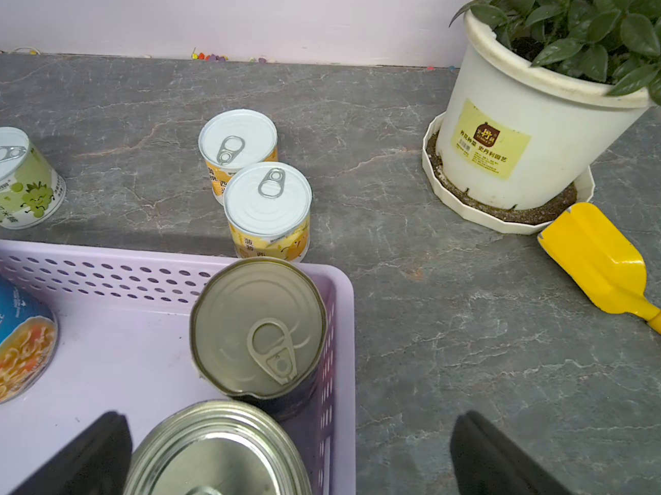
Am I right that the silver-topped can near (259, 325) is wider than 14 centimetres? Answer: No.
